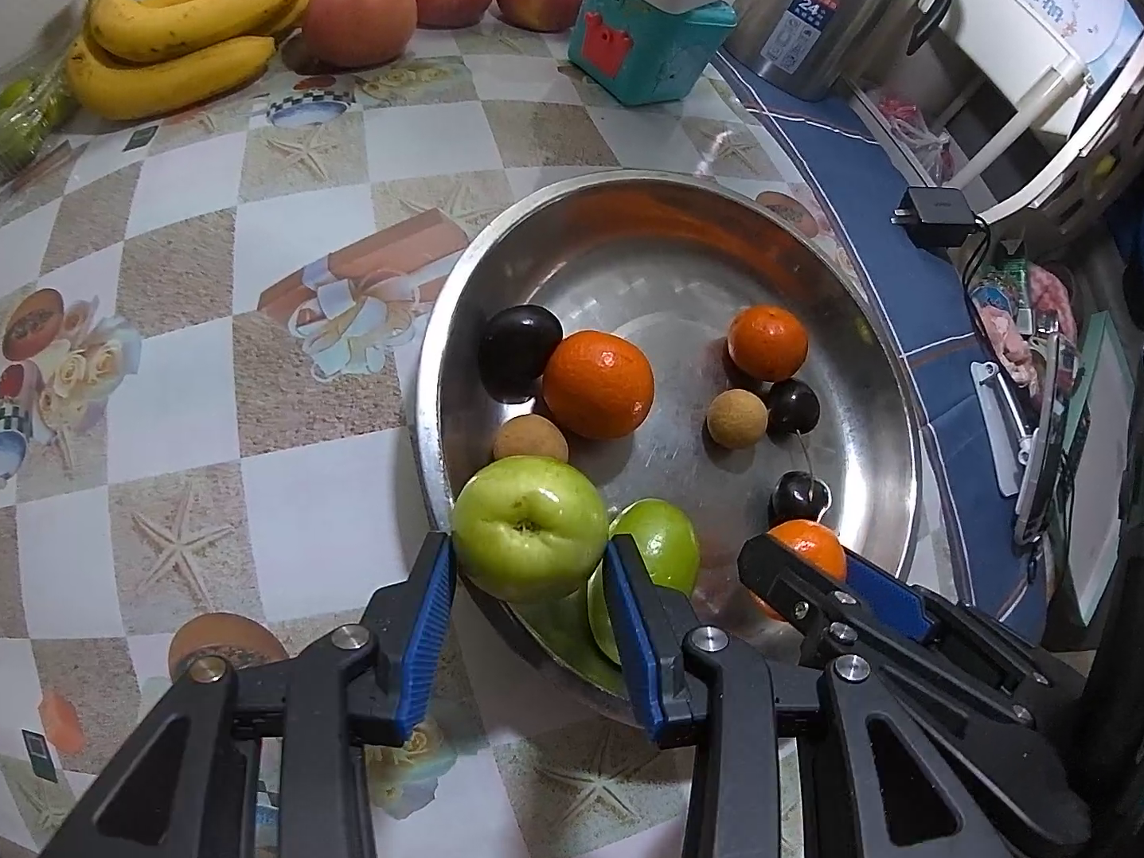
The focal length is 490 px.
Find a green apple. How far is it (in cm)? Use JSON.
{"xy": [530, 518], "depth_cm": 9.8}
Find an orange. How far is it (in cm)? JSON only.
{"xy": [596, 382], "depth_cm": 16.0}
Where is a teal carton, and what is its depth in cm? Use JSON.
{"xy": [645, 55], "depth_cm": 22.4}
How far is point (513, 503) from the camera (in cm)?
9.9
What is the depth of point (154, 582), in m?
0.14
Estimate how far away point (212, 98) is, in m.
0.21
